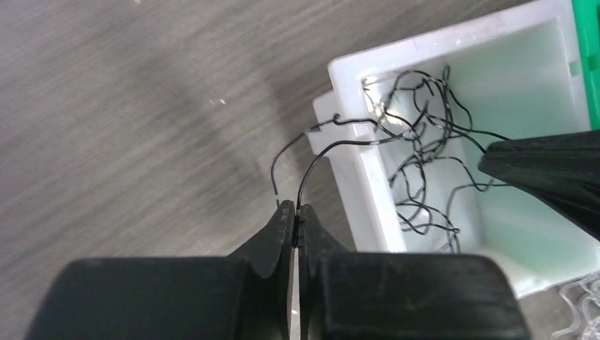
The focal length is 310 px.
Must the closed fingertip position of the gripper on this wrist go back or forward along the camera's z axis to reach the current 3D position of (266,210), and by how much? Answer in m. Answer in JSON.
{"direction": "forward", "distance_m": 0.049}

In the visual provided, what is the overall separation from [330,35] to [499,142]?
0.117 meters

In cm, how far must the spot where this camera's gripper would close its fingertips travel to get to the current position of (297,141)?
6.1

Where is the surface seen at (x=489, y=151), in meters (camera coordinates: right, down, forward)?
(0.094, -0.010, 0.150)

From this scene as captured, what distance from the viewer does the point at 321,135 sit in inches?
7.55

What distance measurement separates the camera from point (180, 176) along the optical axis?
0.606 feet

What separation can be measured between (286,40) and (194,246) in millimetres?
140

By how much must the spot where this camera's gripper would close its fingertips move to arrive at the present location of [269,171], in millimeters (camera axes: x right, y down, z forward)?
(-17, -18, 47)

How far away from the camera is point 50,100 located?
166mm

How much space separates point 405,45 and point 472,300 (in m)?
0.115

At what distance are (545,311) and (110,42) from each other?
1.244 feet

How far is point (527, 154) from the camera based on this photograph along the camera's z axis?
13.4cm

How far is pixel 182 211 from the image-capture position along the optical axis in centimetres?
18.7

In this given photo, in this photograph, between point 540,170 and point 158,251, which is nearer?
point 540,170

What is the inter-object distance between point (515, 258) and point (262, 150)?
188mm

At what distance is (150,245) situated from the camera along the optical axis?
7.28 inches

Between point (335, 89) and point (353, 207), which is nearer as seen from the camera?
point (335, 89)

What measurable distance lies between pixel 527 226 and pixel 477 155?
0.056 metres

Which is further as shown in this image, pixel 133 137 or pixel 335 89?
pixel 133 137

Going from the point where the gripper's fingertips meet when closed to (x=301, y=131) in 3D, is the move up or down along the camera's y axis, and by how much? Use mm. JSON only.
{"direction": "up", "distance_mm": 44}

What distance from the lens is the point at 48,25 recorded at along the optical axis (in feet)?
0.534

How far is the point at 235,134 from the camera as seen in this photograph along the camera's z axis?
189 millimetres

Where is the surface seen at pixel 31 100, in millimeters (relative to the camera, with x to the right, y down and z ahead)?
(-146, -39, 164)

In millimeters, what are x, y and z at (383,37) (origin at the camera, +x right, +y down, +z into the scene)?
(56, -89, 203)

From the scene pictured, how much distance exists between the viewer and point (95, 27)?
0.167 meters
